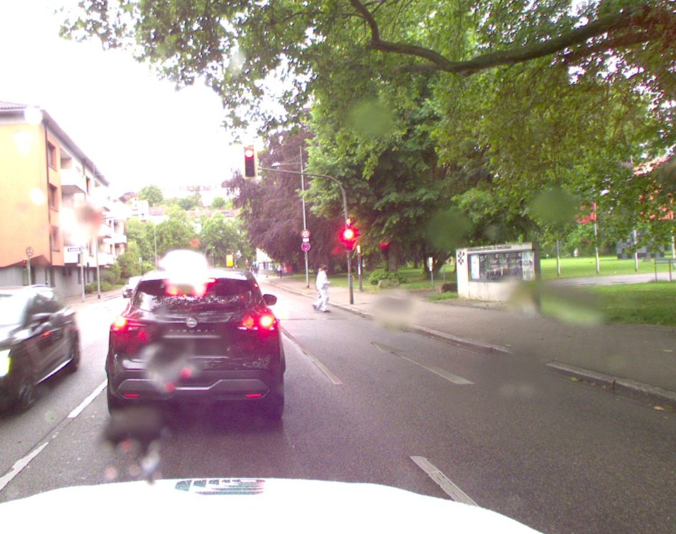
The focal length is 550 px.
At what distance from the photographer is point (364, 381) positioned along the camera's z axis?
7.94 meters

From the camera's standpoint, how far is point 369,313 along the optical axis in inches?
756

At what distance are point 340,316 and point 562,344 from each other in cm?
906

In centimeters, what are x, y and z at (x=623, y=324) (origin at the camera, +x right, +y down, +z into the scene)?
(535, 112, 1241)

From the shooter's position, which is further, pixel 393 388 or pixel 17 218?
pixel 17 218

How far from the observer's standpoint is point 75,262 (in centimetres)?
3627

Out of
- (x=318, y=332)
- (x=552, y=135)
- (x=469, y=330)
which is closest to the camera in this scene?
(x=469, y=330)

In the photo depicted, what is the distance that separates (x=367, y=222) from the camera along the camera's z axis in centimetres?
3608

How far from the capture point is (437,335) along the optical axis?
13.4m

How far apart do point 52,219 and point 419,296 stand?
23798mm

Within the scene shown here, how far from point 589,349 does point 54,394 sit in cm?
822

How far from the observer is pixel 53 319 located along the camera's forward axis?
688 cm

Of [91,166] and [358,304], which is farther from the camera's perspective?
[91,166]

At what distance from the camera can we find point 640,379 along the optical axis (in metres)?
7.72

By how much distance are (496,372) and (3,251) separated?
1220 inches

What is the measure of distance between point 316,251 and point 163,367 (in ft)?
165

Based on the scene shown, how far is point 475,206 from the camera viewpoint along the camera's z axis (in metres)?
29.7

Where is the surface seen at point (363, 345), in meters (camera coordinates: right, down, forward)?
(0.40, 1.60, 11.73)

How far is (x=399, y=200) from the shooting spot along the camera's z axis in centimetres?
3348

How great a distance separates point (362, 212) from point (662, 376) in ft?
97.7

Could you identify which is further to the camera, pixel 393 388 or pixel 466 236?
pixel 466 236

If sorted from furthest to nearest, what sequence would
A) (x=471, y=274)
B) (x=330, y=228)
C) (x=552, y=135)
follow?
1. (x=330, y=228)
2. (x=471, y=274)
3. (x=552, y=135)

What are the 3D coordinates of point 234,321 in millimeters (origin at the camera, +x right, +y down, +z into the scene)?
(-1008, 514, 5129)
